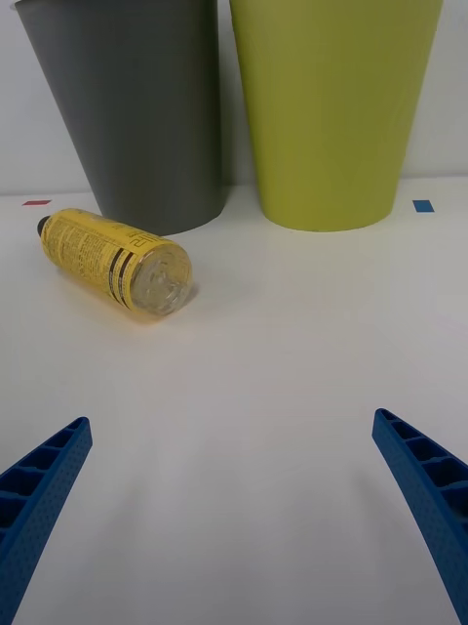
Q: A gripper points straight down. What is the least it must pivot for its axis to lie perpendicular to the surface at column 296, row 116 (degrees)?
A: 85
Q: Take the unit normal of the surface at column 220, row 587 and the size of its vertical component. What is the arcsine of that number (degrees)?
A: 90
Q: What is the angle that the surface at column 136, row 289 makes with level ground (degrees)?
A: 85
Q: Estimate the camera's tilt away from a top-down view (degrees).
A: 54
